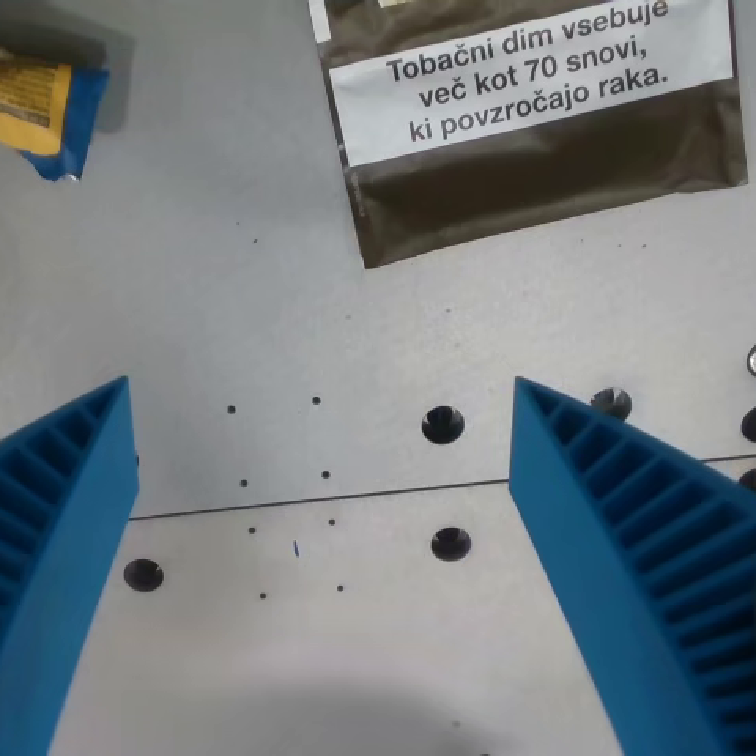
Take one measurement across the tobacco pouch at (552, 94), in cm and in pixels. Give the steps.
Real size ≈ 14.3 cm
Edges: (336, 136), (735, 60)
Apparent size = √((735 − 336)² + (136 − 60)²) = 406 px
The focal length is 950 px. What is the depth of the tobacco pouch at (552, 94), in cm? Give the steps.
Depth = focal length × real size / apparent size = 950 × 14.3 / 406 = 33.5 cm
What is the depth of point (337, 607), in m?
0.44
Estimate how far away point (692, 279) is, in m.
0.37
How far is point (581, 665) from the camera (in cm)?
45.4
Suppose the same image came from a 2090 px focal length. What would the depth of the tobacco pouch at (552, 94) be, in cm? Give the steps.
Depth = focal length × real size / apparent size = 2090 × 14.3 / 406 = 73.6 cm
